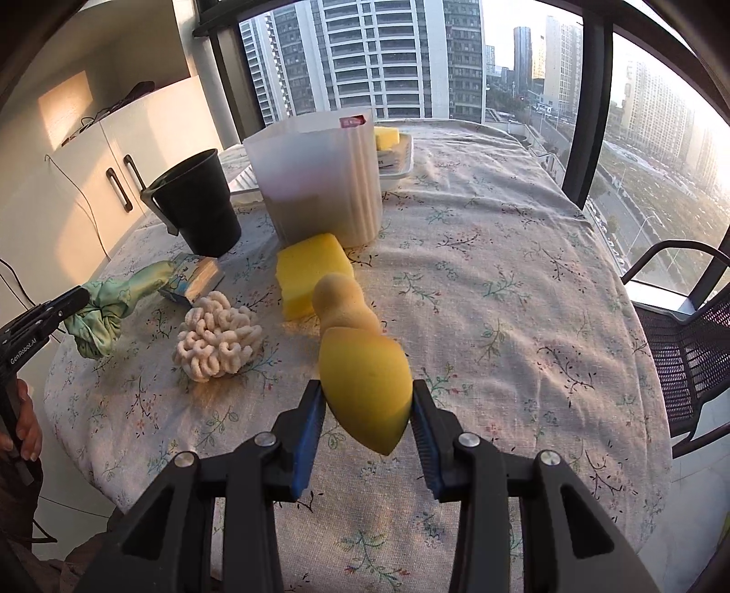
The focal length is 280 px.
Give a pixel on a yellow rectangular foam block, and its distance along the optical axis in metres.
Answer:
(315, 269), 0.216 metres

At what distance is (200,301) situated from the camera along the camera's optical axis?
0.639 feet

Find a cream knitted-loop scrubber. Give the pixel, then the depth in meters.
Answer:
[217,342], 0.180 meters

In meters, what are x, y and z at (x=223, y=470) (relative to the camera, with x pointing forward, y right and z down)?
(0.067, -0.043, 0.046)

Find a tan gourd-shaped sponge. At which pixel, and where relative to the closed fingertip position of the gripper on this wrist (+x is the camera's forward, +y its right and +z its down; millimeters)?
[342,301], offset (47, -15, -46)

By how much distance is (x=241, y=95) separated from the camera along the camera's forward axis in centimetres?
64.2

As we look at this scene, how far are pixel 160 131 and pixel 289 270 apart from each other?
2.366 ft

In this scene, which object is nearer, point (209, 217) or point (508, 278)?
point (508, 278)

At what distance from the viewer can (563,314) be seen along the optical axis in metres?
0.192

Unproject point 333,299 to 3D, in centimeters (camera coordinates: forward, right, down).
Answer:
(17.8, -2.1, -1.1)

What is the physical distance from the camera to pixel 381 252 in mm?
255

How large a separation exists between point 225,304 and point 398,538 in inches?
8.08

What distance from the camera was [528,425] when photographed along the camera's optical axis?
0.147 metres

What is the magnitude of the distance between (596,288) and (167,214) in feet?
1.434

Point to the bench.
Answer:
(502, 274)

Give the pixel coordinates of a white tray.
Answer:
(402, 169)

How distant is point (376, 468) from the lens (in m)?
0.147

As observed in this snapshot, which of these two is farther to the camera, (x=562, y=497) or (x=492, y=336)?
(x=492, y=336)

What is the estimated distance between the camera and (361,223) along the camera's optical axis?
24.4 centimetres

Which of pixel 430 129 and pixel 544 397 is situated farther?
pixel 430 129

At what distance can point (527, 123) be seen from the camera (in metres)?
0.668

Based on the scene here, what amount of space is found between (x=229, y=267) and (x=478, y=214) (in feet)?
0.931

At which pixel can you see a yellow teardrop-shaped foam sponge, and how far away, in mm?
(365, 388), 99 mm
